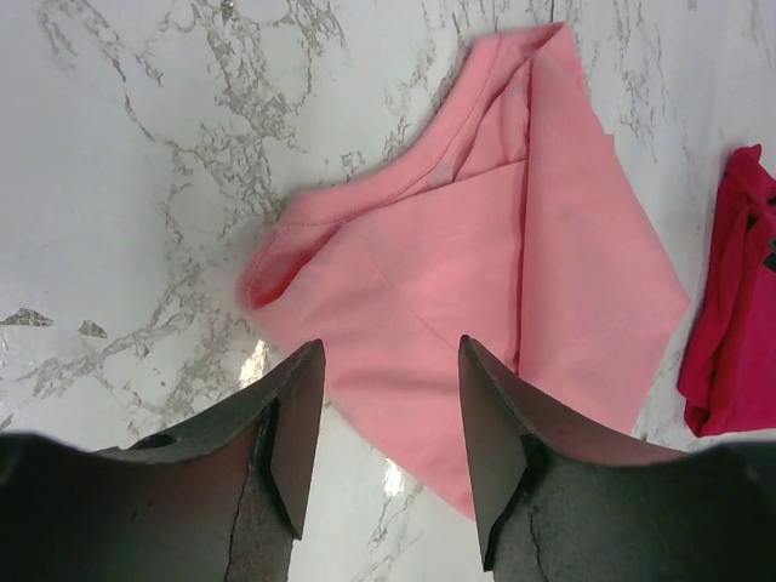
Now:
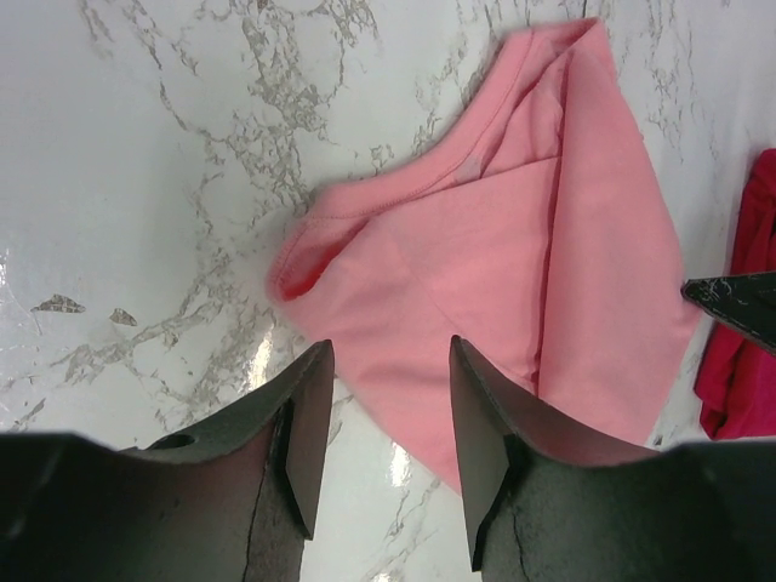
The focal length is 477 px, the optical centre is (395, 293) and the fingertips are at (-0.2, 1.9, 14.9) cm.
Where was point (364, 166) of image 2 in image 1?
[335, 173]
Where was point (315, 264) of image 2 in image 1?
[286, 272]
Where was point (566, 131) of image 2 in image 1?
[532, 135]
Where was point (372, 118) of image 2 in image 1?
[341, 125]
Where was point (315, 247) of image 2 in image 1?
[286, 255]
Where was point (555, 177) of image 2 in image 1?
[524, 180]
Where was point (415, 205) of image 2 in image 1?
[387, 210]
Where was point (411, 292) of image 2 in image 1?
[385, 297]
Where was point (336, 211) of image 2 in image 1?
[307, 218]
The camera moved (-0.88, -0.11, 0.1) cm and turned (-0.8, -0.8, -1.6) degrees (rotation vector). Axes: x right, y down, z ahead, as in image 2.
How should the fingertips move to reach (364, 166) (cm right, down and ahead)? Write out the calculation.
Match in image 1: (335, 173)
Lens distortion: small
Corrected for the turn = (335, 173) rotated by (0.8, 0.8, 1.6) degrees = (345, 165)
Shift in x = 345 - 364 = -19 px
Pixels from centre = 345 - 395 = -50 px
Depth = (focal length · move right - pixels from centre · move ahead) / shift = (477 · (-0.88) - (-50) · 0.1) / (-19) = (-419.76 - (-5)) / (-19) = -414.76 / (-19) = 21.8 cm
Right of the camera = (x - centre x) · depth / focal length = (364 - 395) · 21.8 / 477 = -1.4 cm
Down from the camera = (y - centre y) · depth / focal length = (166 - 293) · 21.8 / 477 = -5.8 cm
From the fingertips = (right, down, depth) - fingertips = (-1.4, -5.8, 21.8) - (-0.2, 1.9, 14.9) = (-1.2, -7.7, 6.9) cm
Between the fingers? no
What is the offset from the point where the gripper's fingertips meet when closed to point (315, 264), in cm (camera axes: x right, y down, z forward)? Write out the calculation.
Match in image 1: (286, 272)
Lens distortion: small
Corrected for the turn = (286, 272) rotated by (0.8, 0.8, 1.6) degrees = (294, 262)
Shift in x = 294 - 315 = -21 px
Pixels from centre = 294 - 395 = -101 px
Depth = (focal length · move right - pixels from centre · move ahead) / shift = (477 · (-0.88) - (-101) · 0.1) / (-21) = (-419.76 - (-10.1)) / (-21) = -409.66 / (-21) = 19.5 cm
Right of the camera = (x - centre x) · depth / focal length = (315 - 395) · 19.5 / 477 = -3.3 cm
Down from the camera = (y - centre y) · depth / focal length = (264 - 293) · 19.5 / 477 = -1.2 cm
From the fingertips = (right, down, depth) - fingertips = (-3.3, -1.2, 19.5) - (-0.2, 1.9, 14.9) = (-3.1, -3.1, 4.6) cm
Between the fingers? no
